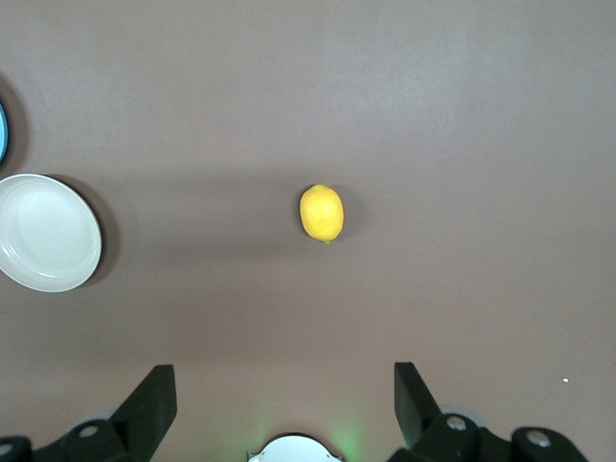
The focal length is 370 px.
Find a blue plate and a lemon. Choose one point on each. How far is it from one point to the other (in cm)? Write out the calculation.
Blue plate: at (3, 143), depth ≈ 56.1 cm
Lemon: at (321, 211), depth ≈ 53.1 cm
Offset in the image plane ≈ 49.4 cm
Depth offset = 56.1 - 53.1 = 3.0 cm
Total distance = √(offset in the image plane² + depth offset²) = √(49.4² + 3.0²) = 49.5 cm
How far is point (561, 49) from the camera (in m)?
0.50
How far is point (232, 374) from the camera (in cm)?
67.5
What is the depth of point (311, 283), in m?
0.62
